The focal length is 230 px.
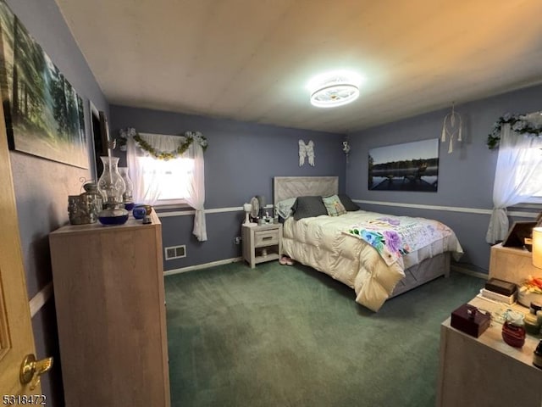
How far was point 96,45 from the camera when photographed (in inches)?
64.5

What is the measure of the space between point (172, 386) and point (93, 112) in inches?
88.7

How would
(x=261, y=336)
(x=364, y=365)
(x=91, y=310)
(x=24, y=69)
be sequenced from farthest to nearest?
(x=261, y=336) → (x=364, y=365) → (x=91, y=310) → (x=24, y=69)

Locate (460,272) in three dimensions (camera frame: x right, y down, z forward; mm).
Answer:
(2702, 985, 3258)

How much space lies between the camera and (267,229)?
144 inches

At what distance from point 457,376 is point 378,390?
60 cm

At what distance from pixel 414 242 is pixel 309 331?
61.6 inches

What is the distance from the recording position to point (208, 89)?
2.46 metres

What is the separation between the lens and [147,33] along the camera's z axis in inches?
60.5

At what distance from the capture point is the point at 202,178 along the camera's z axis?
136 inches

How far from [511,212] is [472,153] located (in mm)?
862

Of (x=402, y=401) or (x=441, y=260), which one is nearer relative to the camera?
(x=402, y=401)

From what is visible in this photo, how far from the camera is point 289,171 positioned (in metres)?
4.31

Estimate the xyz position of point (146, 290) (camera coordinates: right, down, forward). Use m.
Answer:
(-0.60, 0.42, 1.11)

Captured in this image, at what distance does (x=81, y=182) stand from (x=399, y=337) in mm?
2789

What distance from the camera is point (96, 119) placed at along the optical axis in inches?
82.9

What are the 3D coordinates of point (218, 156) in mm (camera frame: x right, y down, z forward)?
(-839, -745, 3619)

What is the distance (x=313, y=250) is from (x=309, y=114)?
6.62ft

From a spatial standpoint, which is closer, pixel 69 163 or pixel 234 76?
pixel 69 163

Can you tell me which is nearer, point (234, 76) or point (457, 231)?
point (234, 76)

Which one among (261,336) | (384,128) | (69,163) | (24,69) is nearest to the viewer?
(24,69)

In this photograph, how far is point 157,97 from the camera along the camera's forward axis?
2676 mm

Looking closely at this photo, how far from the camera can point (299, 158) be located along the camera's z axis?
4.41m
